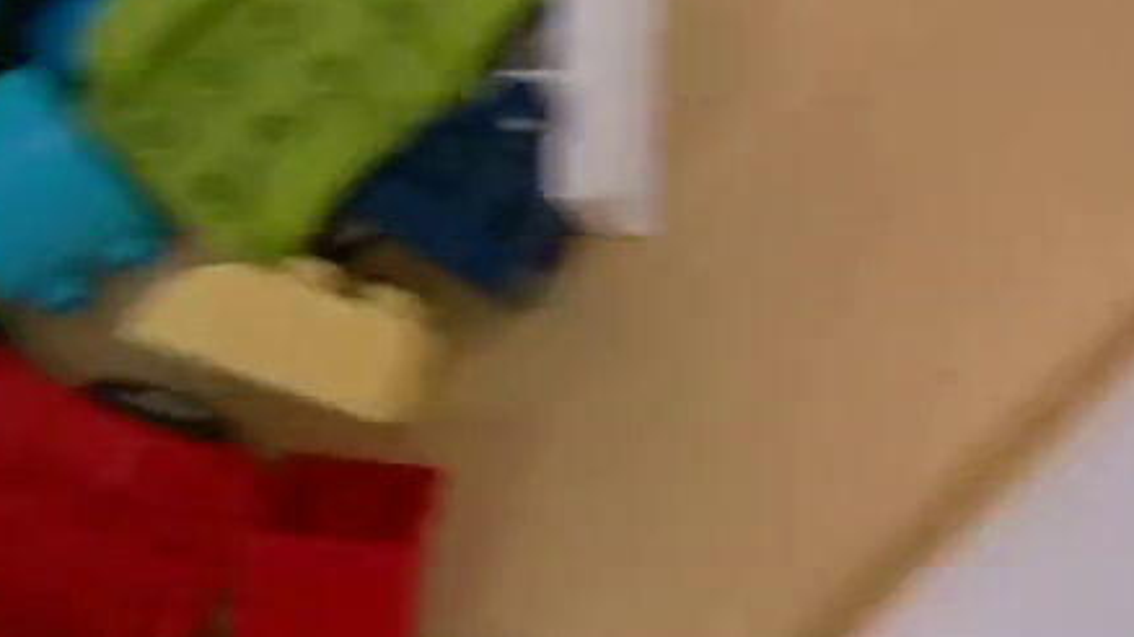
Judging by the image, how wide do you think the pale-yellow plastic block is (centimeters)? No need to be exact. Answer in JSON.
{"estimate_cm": 2}
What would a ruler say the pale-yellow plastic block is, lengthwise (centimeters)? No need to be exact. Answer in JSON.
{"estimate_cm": 5}
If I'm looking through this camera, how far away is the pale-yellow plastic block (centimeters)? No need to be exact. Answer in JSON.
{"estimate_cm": 18}
